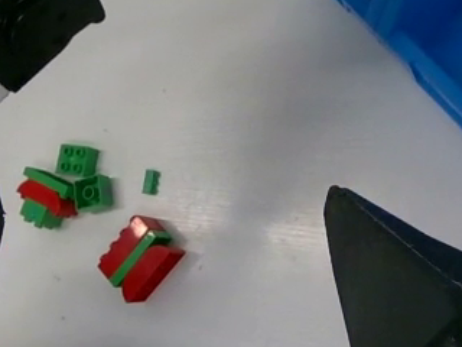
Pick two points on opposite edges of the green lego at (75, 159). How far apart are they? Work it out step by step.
Physical size ≈ 4.2 cm
Edge pixels: (58, 157), (97, 163)
Size in pixels = √((97 − 58)² + (163 − 157)²) = 39 px
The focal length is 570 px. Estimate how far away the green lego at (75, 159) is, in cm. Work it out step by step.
Distance = focal length × physical size ÷ size in pixels = 570 × 4.2 ÷ 39 = 61.4 cm
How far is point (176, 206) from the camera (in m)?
0.54
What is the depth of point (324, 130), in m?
0.49
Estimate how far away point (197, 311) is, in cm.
50.6
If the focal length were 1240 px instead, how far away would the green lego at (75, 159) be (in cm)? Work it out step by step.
Distance = focal length × physical size ÷ size in pixels = 1240 × 4.2 ÷ 39 = 133.5 cm
